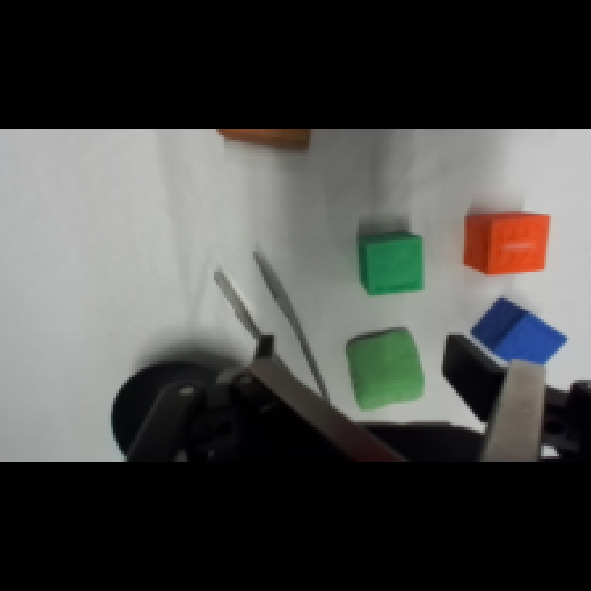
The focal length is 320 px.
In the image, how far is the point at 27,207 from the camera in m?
0.365

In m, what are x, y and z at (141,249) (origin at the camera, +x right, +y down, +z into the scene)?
(-0.183, -0.059, 0.376)

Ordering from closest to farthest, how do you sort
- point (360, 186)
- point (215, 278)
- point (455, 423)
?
1. point (360, 186)
2. point (215, 278)
3. point (455, 423)

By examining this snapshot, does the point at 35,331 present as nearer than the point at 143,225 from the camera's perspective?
No

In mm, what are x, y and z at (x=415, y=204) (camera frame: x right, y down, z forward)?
(133, -106, 356)

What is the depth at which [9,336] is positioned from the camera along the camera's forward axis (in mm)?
412

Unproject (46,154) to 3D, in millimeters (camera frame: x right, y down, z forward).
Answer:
(-273, -159, 348)

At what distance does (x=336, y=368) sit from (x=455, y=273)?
0.186 meters

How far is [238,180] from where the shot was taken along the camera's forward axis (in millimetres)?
353

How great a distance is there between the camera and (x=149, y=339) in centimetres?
41.0

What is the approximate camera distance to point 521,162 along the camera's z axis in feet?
1.123

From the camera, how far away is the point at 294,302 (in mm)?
392

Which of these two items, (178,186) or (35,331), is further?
(35,331)

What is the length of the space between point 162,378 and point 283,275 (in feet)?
0.645

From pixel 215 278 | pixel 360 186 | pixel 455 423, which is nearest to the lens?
pixel 360 186

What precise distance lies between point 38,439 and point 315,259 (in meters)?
0.472

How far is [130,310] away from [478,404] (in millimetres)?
392

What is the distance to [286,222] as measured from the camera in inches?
14.35

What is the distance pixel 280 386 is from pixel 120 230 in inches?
13.99

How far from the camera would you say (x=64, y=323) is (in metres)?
0.405

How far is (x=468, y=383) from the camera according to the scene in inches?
5.04

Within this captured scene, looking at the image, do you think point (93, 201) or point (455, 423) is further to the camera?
point (455, 423)

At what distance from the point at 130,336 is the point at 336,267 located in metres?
0.276
